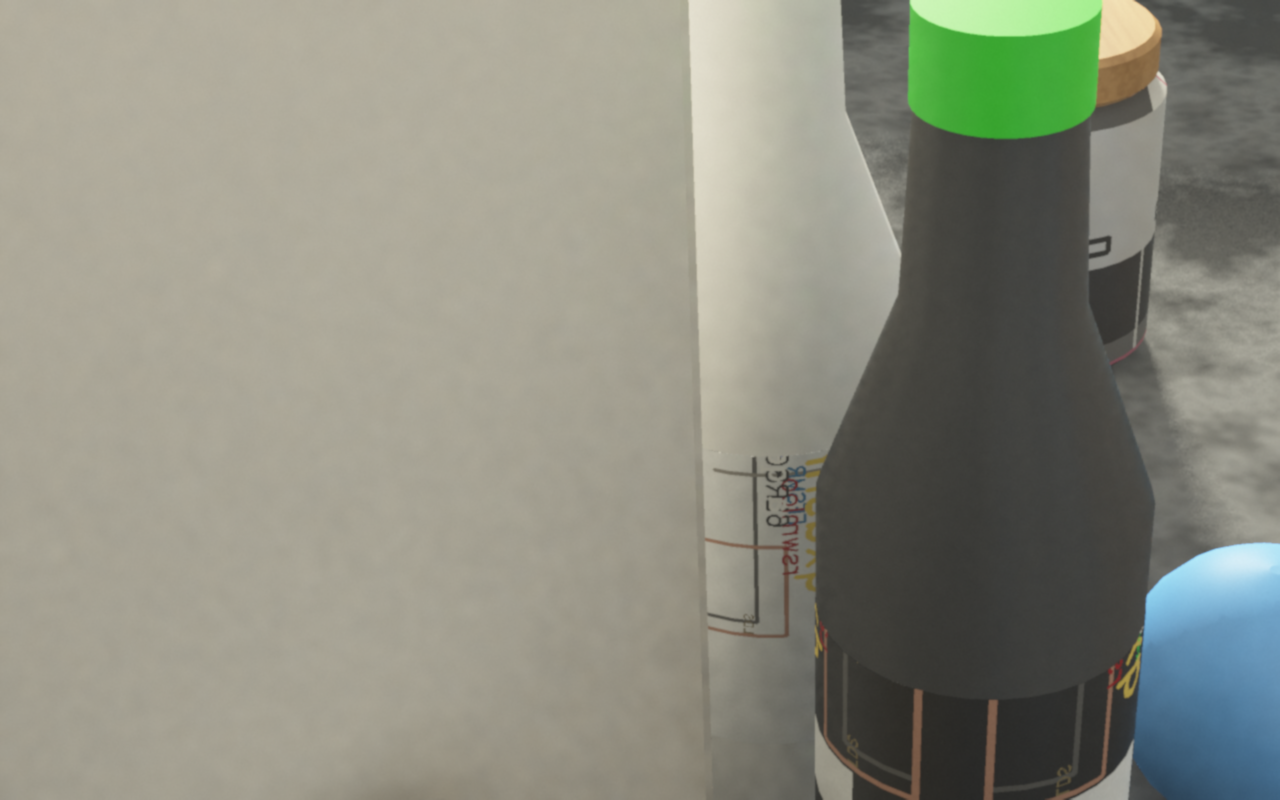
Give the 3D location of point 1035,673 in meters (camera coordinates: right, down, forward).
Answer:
(0.068, 0.047, 0.392)

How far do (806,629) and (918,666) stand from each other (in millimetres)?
93

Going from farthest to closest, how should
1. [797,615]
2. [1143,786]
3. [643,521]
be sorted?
[1143,786] → [797,615] → [643,521]

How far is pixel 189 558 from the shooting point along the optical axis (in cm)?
35.1

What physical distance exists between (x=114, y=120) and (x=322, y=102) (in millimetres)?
32

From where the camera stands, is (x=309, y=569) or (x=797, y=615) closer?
(x=309, y=569)

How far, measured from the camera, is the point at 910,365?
0.382 meters

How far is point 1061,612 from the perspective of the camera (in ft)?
1.269

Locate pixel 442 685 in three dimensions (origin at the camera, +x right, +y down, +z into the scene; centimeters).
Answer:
(-3.4, 4.9, 39.3)

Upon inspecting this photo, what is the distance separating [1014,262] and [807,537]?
122 millimetres

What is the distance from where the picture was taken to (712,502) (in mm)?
473

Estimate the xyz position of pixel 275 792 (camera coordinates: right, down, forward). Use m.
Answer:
(-0.061, 0.065, 0.381)

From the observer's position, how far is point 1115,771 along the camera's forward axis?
1.368ft

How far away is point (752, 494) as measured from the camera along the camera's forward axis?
0.469 metres

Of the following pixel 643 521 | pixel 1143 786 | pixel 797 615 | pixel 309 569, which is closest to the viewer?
pixel 309 569

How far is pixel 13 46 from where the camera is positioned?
0.301 m

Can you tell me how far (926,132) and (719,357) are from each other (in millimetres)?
100

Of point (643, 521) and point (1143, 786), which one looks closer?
point (643, 521)

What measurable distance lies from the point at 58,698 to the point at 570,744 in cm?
10.5

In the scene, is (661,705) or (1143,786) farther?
(1143,786)

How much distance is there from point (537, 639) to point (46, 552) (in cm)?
9.8

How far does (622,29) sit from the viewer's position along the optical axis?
0.357 meters

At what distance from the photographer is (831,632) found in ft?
1.347
